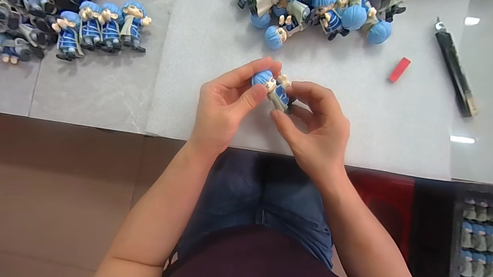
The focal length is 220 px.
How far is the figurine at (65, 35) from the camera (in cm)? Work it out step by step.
Endpoints: (64, 11), (70, 61)
Real size ≈ 6.6 cm
Size in the image = √((70 - 64)² + (61 - 11)²) = 50 px
Distance from the camera = focal length × real size / size in the image = 220 × 6.6 / 50 = 29.0 cm
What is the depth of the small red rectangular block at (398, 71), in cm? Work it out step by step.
Endpoints: (408, 58), (390, 81)
Real size ≈ 4.0 cm
Size in the image = √((408 - 390)² + (81 - 58)²) = 29 px
Distance from the camera = focal length × real size / size in the image = 220 × 4.0 / 29 = 30.3 cm
